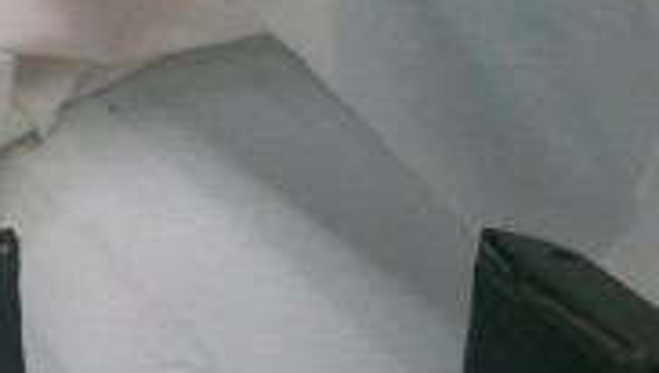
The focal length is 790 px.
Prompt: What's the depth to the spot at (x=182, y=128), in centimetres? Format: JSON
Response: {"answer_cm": 25}

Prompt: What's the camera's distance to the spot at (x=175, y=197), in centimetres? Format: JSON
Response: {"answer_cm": 24}

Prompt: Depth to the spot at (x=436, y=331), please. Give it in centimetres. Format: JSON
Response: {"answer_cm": 22}

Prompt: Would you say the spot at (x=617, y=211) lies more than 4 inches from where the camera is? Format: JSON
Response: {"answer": true}

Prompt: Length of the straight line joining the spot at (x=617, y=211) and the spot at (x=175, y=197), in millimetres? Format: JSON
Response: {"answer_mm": 120}

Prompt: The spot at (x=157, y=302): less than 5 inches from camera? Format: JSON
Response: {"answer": false}

